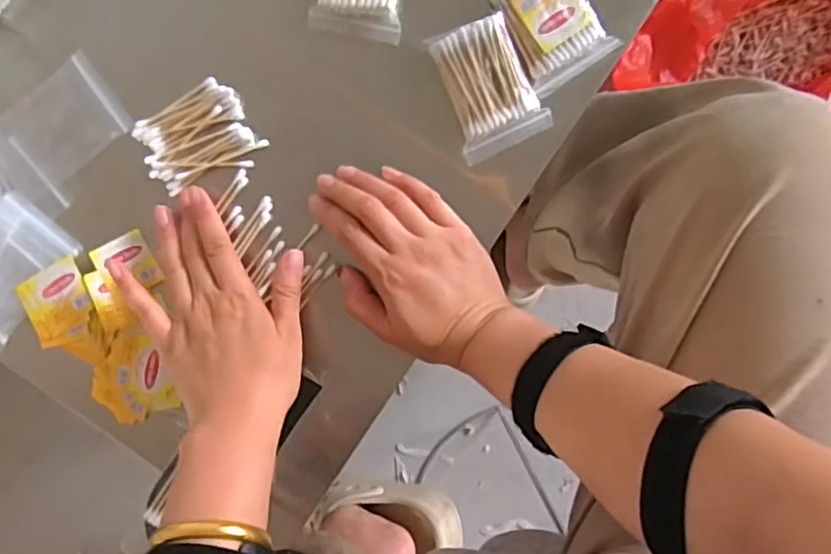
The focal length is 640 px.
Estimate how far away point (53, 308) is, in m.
0.467
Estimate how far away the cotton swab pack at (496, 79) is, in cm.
44.9
